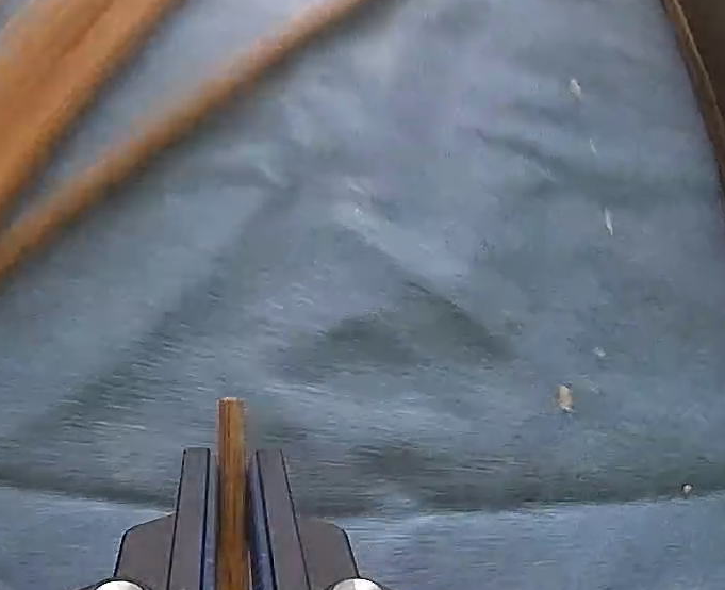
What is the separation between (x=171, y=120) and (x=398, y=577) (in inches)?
6.07

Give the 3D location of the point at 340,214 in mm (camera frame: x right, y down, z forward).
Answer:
(-6, -24, 194)

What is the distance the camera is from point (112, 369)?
0.17 metres

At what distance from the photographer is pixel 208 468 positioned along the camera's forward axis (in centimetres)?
10.6

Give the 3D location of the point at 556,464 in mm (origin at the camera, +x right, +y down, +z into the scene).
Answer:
(53, 44, 166)

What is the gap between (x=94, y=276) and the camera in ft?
0.59

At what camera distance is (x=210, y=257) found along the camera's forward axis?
18.4cm

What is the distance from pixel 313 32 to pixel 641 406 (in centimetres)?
16.8

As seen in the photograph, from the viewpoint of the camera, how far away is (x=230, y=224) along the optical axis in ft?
0.62

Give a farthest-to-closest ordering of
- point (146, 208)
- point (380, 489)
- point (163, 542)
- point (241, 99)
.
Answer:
point (241, 99) > point (146, 208) > point (380, 489) > point (163, 542)

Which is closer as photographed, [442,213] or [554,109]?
[442,213]

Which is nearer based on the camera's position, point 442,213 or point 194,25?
point 442,213

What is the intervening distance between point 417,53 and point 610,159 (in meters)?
0.08

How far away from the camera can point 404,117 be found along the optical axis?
0.21m

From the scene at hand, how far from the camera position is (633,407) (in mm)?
174

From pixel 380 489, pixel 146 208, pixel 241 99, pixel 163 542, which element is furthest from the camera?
pixel 241 99

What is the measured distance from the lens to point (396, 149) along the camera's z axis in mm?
206

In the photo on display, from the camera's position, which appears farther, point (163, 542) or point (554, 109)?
point (554, 109)

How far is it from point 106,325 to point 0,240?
49 mm

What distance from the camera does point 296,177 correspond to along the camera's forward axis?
0.20 m

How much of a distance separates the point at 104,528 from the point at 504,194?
0.496ft

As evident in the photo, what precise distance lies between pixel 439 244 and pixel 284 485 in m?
0.11

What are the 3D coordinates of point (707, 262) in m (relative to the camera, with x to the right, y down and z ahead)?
(0.117, -0.011, 0.198)
